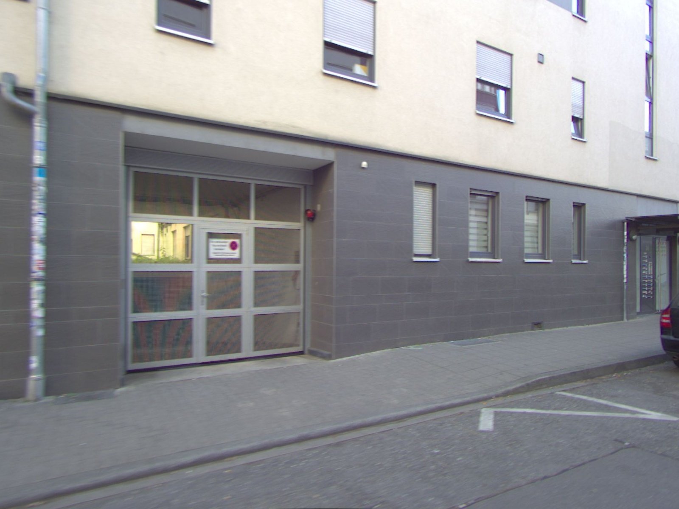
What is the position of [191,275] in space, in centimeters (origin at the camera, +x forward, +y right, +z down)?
(639, -228, 32)

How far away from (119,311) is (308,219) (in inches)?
128

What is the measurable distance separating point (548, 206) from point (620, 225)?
3.05 metres

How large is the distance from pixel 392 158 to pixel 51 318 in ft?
18.2

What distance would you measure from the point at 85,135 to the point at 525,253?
8655 mm

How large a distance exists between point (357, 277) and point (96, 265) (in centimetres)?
383

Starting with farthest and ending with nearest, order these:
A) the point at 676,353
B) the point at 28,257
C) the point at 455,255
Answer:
the point at 455,255, the point at 676,353, the point at 28,257

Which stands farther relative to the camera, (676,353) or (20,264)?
(676,353)

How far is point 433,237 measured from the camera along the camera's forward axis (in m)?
7.83

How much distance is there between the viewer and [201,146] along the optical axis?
6.23 metres

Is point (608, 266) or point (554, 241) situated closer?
point (554, 241)

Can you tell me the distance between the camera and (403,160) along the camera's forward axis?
7508mm

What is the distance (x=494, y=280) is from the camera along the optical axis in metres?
8.74

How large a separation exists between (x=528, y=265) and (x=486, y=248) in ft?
3.99

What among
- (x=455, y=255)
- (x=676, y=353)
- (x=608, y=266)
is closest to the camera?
(x=676, y=353)

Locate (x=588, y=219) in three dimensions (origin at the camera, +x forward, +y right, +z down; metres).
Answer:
(10.58, 6.20, -0.83)

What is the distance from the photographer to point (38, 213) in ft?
15.3

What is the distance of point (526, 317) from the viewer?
9.27m

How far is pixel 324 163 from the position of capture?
6.98 m

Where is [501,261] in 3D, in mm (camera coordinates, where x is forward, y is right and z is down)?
(8848, 3394, 131)

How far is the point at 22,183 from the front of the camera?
4.63m

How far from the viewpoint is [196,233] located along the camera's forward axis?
6438 mm

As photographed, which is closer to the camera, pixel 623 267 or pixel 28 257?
pixel 28 257
